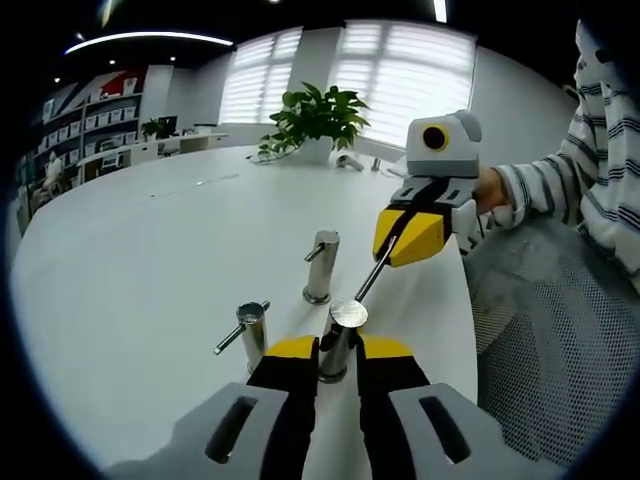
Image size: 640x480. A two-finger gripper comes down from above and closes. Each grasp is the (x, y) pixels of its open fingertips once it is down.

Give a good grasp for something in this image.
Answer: [[298, 258], [332, 283]]

